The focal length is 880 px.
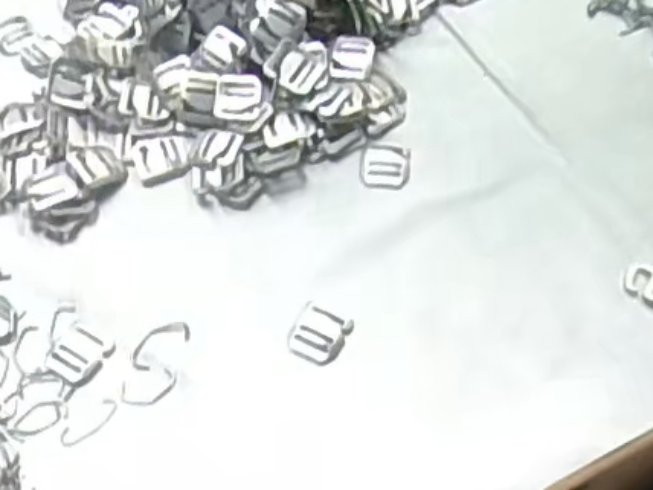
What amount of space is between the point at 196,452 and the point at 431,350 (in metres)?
0.142

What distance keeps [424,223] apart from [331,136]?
0.091m

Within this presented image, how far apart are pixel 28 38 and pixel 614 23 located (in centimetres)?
43.2

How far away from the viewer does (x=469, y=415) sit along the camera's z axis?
0.484 metres

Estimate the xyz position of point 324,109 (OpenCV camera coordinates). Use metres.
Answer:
(-0.002, -0.089, 0.579)

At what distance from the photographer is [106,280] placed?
537mm

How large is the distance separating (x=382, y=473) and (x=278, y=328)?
10.2 cm

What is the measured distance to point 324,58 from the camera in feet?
1.932

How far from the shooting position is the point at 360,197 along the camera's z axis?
1.847ft

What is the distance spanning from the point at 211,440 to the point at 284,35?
0.895ft

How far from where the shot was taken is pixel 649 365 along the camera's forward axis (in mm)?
493

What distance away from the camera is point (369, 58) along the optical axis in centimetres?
60.8

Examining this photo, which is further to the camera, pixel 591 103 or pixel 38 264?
pixel 591 103

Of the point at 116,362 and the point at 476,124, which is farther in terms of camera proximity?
the point at 476,124

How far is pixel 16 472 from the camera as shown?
18.47 inches

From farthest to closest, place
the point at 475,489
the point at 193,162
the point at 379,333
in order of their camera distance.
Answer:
the point at 193,162
the point at 379,333
the point at 475,489

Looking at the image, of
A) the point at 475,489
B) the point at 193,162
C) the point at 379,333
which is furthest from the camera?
the point at 193,162

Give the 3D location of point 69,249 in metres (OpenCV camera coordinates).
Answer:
(-0.161, 0.003, 0.551)

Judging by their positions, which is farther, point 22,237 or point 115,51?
point 115,51

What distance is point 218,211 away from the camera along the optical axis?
56.5cm

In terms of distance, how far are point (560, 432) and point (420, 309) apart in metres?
0.103

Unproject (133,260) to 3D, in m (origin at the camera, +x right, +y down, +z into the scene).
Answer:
(-0.120, 0.009, 0.546)

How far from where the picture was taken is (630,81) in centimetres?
61.4
